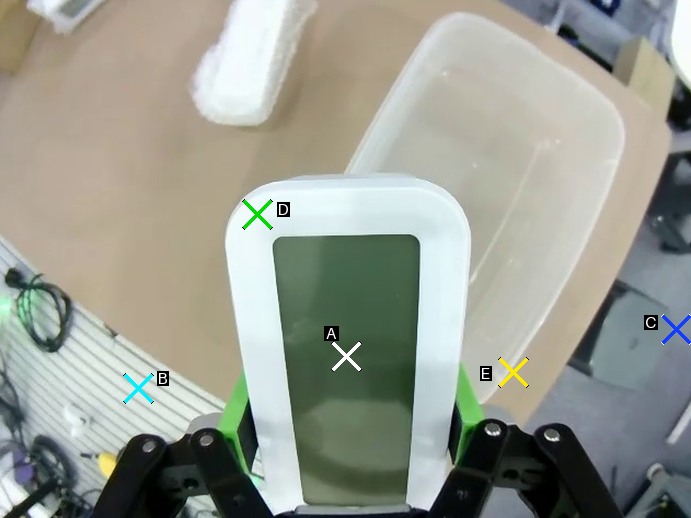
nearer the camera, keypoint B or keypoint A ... keypoint A
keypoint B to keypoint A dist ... 67.8 cm
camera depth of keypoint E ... 43.4 cm
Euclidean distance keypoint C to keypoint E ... 150.4 cm
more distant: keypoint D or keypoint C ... keypoint C
